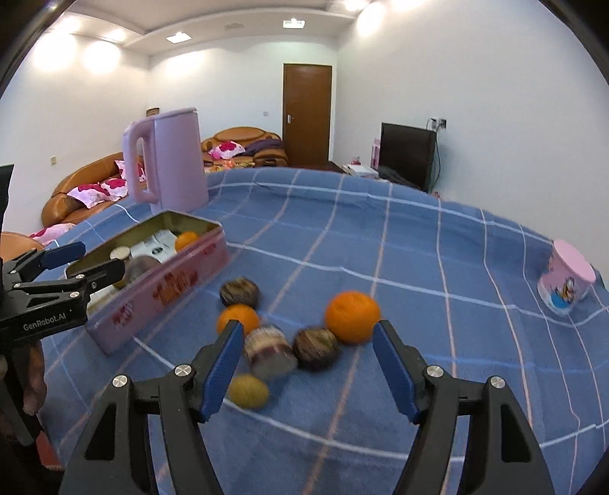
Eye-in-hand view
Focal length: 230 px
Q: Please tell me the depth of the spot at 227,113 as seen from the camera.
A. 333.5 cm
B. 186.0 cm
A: A. 333.5 cm
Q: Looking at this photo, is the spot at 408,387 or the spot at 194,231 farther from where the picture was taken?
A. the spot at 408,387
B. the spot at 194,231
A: B. the spot at 194,231
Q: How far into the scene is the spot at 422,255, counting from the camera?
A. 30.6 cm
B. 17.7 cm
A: A. 30.6 cm
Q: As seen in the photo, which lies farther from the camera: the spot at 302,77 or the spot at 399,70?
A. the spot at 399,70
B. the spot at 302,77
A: B. the spot at 302,77
